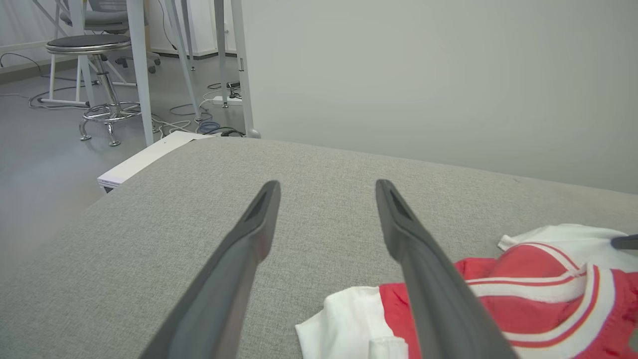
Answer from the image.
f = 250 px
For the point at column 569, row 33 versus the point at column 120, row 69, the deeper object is the point at column 120, row 69.
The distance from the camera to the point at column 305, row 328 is 0.19 meters.
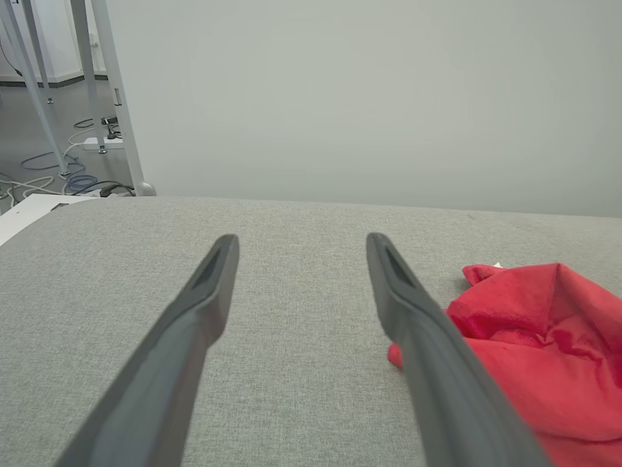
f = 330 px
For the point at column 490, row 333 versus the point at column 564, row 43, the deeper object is the point at column 564, row 43.
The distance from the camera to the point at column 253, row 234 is 0.40 meters.
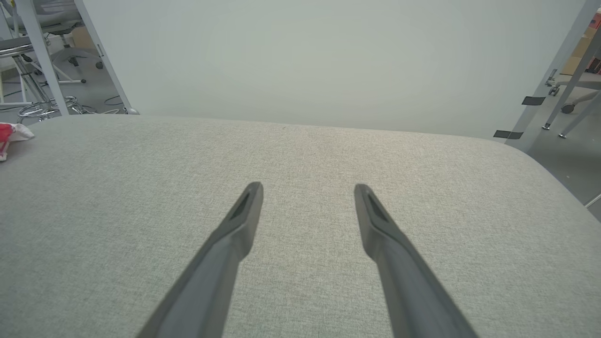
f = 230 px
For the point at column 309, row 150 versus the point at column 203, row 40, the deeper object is the point at column 203, row 40.
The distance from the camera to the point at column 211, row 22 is 0.57 meters.
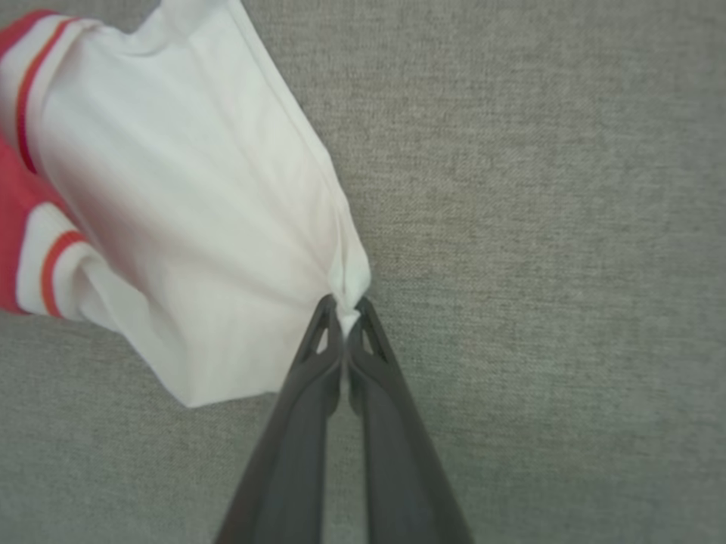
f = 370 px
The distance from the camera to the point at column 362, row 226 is 0.11 meters.
